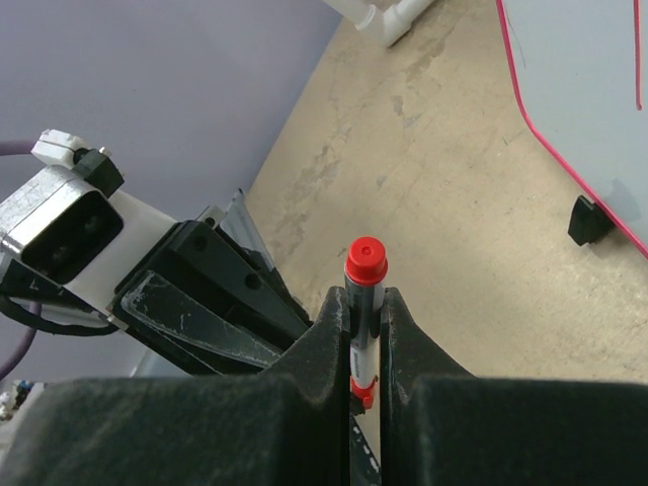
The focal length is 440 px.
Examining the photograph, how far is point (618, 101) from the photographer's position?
17.5cm

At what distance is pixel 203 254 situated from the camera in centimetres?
23.3

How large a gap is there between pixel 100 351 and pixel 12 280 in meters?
0.814

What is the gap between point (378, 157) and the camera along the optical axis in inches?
19.38

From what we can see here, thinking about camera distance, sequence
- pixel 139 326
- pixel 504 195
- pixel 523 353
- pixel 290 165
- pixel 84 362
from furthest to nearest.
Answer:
1. pixel 84 362
2. pixel 290 165
3. pixel 504 195
4. pixel 523 353
5. pixel 139 326

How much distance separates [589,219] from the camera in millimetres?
237

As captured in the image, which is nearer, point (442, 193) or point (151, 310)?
point (151, 310)

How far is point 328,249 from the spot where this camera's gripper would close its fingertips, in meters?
0.370

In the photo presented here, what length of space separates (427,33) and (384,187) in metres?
0.188

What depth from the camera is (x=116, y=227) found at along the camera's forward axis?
0.751 ft

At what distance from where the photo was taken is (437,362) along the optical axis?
0.284ft

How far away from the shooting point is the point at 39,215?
0.197 metres

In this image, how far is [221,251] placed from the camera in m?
0.237

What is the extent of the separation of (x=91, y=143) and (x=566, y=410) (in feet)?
2.599

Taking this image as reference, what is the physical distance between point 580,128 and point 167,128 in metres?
0.647

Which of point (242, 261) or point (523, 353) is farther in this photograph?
point (523, 353)

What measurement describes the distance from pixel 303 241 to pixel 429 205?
219 millimetres

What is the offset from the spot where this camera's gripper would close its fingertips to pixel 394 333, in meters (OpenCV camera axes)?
(0.003, -0.006, -0.042)

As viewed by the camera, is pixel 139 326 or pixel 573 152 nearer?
pixel 139 326

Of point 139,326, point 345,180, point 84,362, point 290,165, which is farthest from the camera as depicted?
point 84,362

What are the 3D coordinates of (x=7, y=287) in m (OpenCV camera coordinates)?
(-0.174, 0.025, 0.262)

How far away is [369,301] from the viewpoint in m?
0.119

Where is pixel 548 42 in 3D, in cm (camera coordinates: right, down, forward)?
(11.5, -10.3, 21.4)

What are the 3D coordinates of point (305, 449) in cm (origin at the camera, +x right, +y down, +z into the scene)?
(-0.2, 1.9, 4.1)

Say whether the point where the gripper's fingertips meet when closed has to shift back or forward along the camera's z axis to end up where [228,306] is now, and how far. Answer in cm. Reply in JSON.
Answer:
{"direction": "forward", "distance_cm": 8.8}

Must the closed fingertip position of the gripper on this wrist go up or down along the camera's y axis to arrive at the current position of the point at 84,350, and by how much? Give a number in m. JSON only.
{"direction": "down", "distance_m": 0.199}

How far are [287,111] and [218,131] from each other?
0.119 metres
